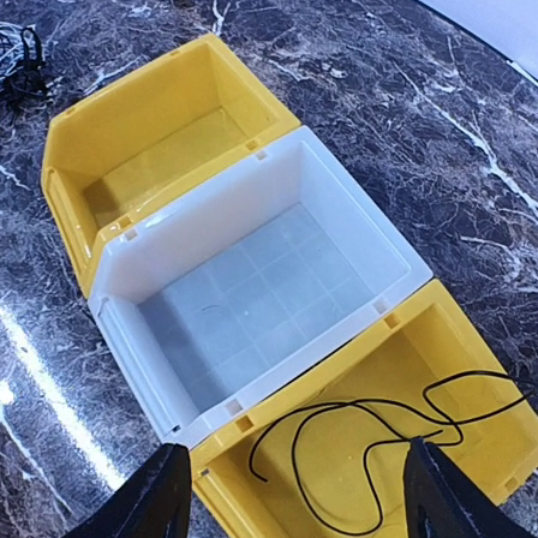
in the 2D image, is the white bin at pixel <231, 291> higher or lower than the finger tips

higher

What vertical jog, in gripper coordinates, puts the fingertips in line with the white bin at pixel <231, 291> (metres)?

0.059 down

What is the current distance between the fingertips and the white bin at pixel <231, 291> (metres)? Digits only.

0.202

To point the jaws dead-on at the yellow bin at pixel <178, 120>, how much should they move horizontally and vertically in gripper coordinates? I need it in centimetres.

10.2 to the left, 5.0 up

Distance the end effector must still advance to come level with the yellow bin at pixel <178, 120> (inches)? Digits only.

11.2

